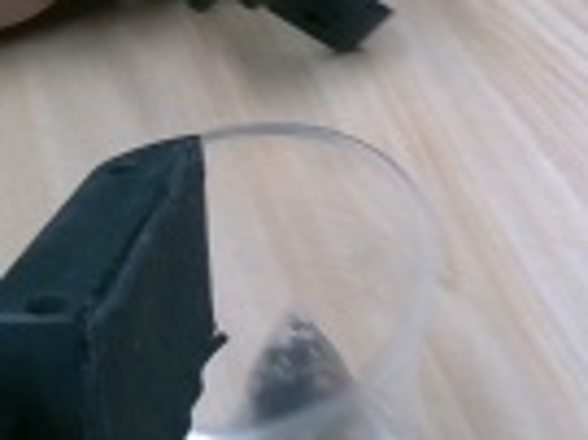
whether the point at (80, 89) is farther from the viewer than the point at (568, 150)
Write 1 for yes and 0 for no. 1
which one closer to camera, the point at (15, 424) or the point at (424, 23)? point at (15, 424)
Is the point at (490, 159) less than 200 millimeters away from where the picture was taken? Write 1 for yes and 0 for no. 0
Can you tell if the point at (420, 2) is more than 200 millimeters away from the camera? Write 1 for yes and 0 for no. 1
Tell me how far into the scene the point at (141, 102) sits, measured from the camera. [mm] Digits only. 342
